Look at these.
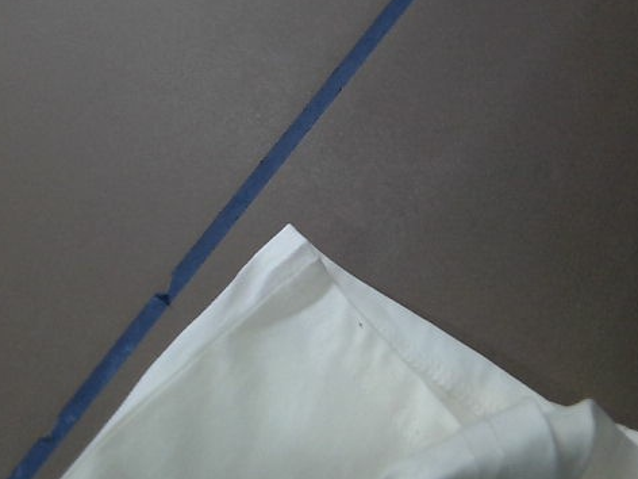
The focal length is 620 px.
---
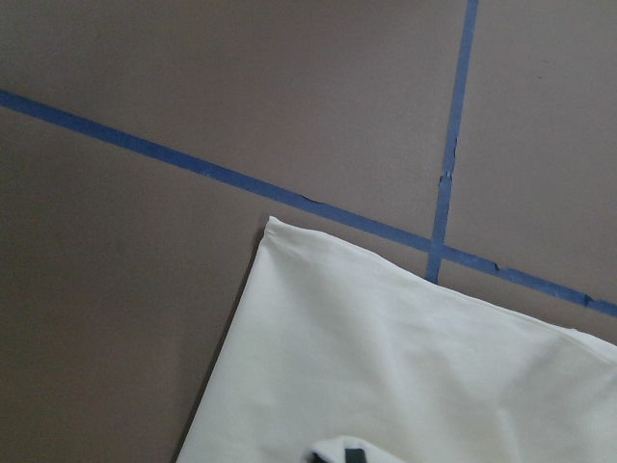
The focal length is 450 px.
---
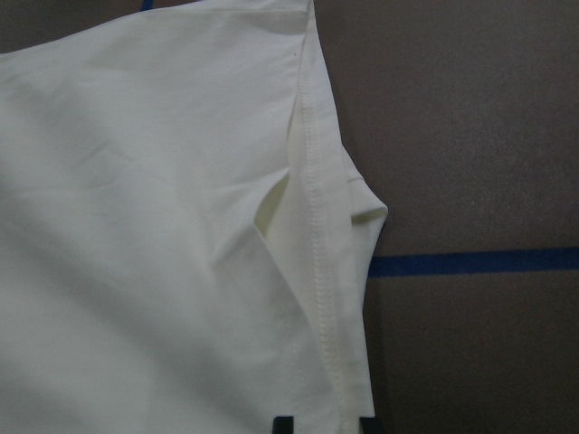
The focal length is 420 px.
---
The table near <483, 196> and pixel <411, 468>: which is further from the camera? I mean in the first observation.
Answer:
the table near <483, 196>
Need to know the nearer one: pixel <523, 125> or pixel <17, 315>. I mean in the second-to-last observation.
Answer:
pixel <17, 315>
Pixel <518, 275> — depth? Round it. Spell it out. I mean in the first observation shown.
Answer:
twenty-five centimetres
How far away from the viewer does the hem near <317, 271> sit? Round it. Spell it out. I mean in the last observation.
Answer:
twenty centimetres
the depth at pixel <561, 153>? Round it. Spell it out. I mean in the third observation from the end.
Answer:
twenty-six centimetres
